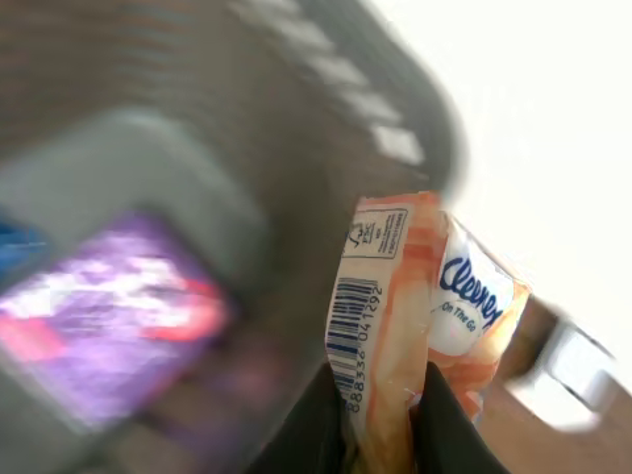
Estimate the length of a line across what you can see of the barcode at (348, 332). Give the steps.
Physical size: about 2.0 cm
Opposite edges: (339, 390), (358, 279)
Size in pixels = sqrt((358 - 339)^2 + (390 - 279)^2) = 113 px
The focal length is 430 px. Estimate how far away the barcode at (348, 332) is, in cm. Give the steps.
Distance from the camera = focal length * physical size / size in pixels = 430 * 2.0 / 113 = 7.6 cm
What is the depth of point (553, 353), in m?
0.596
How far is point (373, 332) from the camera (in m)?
0.075
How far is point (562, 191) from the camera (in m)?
0.539
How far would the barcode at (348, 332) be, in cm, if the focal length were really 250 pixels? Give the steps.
Distance from the camera = focal length * physical size / size in pixels = 250 * 2.0 / 113 = 4.4 cm
